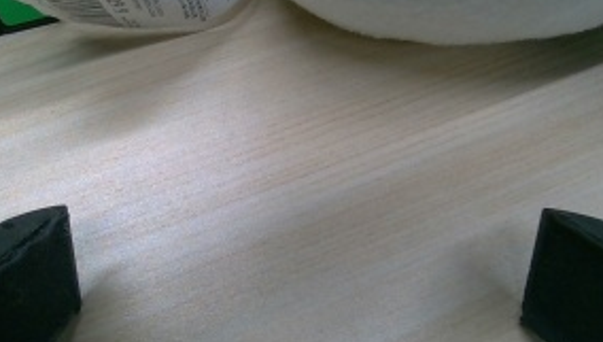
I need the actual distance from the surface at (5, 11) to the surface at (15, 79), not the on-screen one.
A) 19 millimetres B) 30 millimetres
A
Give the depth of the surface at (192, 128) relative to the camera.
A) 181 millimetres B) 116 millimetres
B
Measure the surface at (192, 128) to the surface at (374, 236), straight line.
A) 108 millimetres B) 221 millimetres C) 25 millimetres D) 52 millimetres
D
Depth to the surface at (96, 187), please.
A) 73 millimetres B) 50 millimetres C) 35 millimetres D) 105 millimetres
D
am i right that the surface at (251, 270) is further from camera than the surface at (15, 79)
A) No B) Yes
A
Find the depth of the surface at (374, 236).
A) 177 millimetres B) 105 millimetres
B
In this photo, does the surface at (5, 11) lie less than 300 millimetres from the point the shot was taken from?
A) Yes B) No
A
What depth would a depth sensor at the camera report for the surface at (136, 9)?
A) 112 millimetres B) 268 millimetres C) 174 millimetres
A
